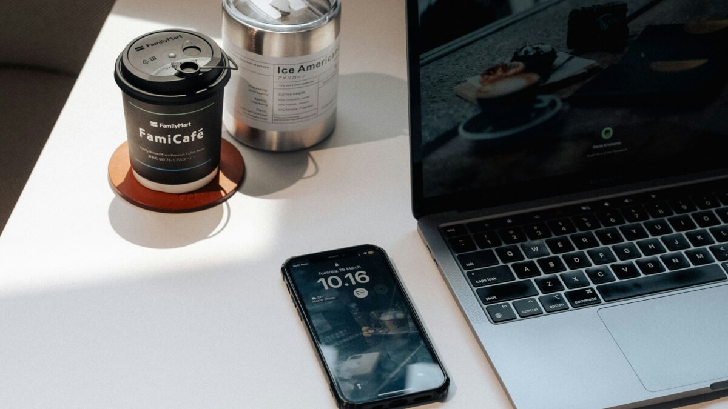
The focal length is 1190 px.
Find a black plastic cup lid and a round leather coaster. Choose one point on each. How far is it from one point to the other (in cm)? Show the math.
Black plastic cup lid: pixel (171, 64), depth ≈ 83.8 cm
Round leather coaster: pixel (177, 200), depth ≈ 88.9 cm
Offset in the image plane ≈ 9.6 cm
Depth offset = 88.9 − 83.8 = 5.1 cm
Total distance = √(offset in the image plane² + depth offset²) = √(9.6² + 5.1²) = 10.9 cm
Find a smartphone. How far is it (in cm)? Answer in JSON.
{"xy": [364, 329], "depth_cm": 80.2}
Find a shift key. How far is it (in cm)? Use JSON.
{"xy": [506, 292], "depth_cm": 82.5}
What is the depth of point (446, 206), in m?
0.87
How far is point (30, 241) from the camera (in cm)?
84.8
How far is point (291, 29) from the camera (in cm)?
86.5
